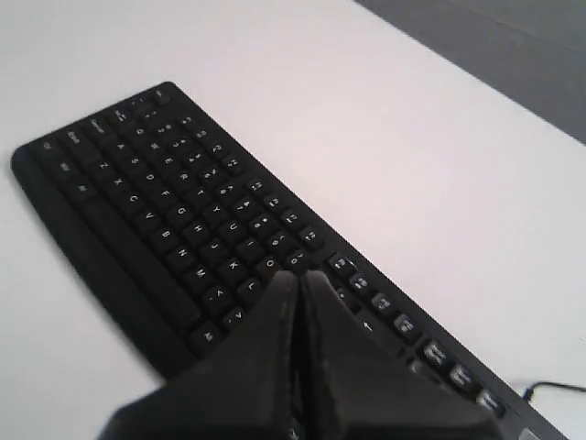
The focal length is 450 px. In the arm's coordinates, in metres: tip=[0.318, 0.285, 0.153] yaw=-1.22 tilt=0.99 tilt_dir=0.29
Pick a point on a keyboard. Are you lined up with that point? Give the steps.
Keyboard: pixel (171, 222)
Spot straight below the gripper: (255, 438)
Error right in the image ≈ -0.066 m
Error up in the image ≈ 0.128 m
Image right, in the arm's axes = (cos(yaw), sin(yaw)) = (cos(-1.22), sin(-1.22)) = (0.344, -0.939)
Image up, in the arm's axes = (-sin(yaw), cos(yaw)) = (0.939, 0.344)
Move = error right × image right + error up × image up = -0.066 × (0.344, -0.939) + 0.128 × (0.939, 0.344) = (0.097, 0.106) m
Goal = tip + move = (0.318, 0.285) + (0.097, 0.106) = (0.415, 0.391) m
Distance to move = √(0.097² + 0.106²) = 0.144 m
Lined up (within 0.02 m)? 0.144 ≥ 0.02, so no
